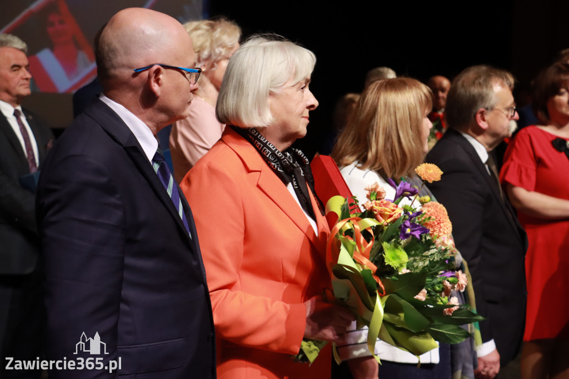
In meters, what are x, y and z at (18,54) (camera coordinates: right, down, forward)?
(-1.45, -0.74, 3.12)

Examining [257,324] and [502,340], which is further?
[502,340]

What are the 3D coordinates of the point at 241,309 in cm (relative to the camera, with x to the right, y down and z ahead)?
(-11, 31, 150)

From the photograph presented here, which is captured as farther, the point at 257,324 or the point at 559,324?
the point at 559,324

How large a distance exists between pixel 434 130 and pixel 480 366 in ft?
7.26

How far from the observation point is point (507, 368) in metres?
4.12

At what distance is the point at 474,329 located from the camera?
7.43ft

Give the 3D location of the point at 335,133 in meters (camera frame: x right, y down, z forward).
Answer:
(0.38, -0.42, 4.32)

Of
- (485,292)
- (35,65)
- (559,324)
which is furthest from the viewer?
(35,65)

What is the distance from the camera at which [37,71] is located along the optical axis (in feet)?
12.2

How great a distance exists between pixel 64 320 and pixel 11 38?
102 inches

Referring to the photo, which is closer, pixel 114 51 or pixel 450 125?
pixel 114 51

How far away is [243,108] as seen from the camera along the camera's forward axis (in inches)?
66.3

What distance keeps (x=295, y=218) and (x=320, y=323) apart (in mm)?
305

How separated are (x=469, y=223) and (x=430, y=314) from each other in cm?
98

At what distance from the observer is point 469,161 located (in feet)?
8.46

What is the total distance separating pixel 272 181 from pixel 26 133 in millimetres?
1963

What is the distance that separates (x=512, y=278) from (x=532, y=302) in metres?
0.70

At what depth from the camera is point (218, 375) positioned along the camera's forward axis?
1608 millimetres

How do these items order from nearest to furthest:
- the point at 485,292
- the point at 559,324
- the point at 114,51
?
the point at 114,51
the point at 485,292
the point at 559,324

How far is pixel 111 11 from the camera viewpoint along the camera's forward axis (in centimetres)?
372

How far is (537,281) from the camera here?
314 cm

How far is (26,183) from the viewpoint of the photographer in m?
2.88
